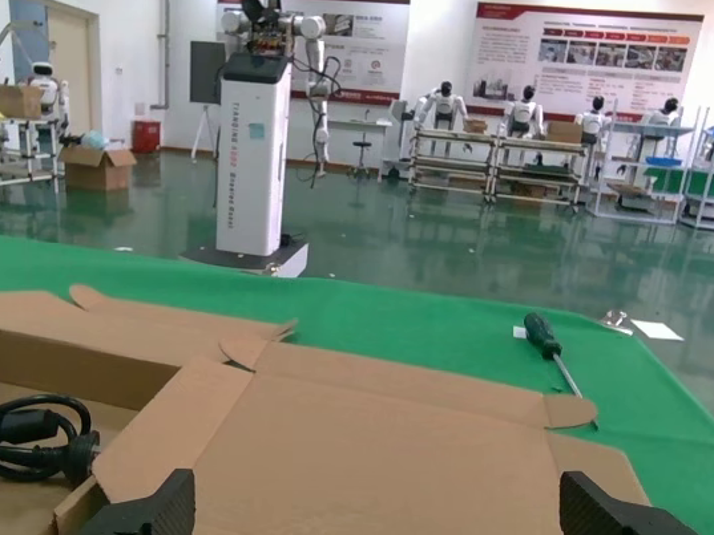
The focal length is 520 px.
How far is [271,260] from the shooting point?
2.56m

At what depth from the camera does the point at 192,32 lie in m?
6.52

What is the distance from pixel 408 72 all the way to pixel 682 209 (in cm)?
343.3

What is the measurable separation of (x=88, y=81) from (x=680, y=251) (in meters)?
6.46

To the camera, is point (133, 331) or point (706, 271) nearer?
point (133, 331)

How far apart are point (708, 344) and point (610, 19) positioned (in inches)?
178.26

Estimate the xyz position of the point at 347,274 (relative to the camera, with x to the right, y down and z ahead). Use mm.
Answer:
(-63, 43, 3372)

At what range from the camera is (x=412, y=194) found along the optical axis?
5973mm

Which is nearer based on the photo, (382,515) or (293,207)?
(382,515)

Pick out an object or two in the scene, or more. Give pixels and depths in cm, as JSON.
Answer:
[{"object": "open lid", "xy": [388, 456], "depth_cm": 38.7}]

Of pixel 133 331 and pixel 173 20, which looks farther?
pixel 173 20

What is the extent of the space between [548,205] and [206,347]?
6024mm

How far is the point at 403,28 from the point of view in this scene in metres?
6.17

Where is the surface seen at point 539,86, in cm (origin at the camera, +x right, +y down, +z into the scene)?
(214.6, -213.6, 619.9)

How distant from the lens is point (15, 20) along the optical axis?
198.30 inches

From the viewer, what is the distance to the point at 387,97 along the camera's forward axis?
642.7 centimetres

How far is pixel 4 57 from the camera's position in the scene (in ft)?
16.25

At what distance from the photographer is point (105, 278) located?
0.76 m
